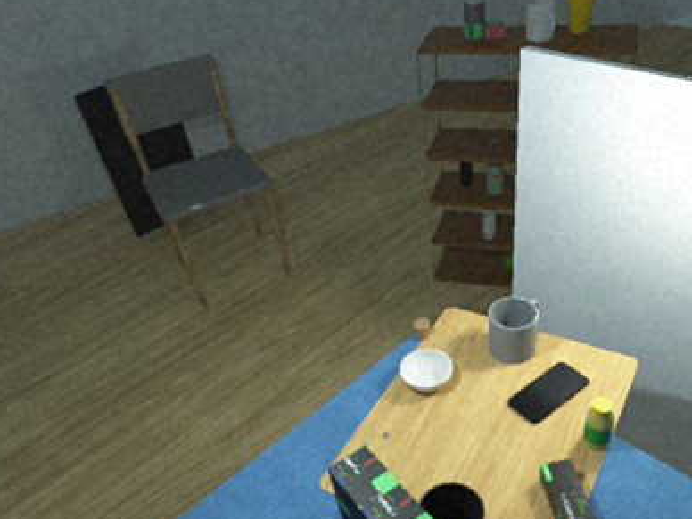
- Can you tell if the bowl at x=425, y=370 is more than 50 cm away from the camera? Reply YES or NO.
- YES.
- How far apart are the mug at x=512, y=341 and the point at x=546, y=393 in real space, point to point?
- About 11 cm.
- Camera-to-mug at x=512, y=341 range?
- About 110 cm.
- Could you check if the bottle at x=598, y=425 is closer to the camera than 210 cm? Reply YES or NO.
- YES.
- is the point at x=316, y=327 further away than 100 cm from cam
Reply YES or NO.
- YES.
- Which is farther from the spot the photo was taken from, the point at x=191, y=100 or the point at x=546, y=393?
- The point at x=191, y=100.
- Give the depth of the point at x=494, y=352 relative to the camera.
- About 114 cm.
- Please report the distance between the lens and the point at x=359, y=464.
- About 77 cm.
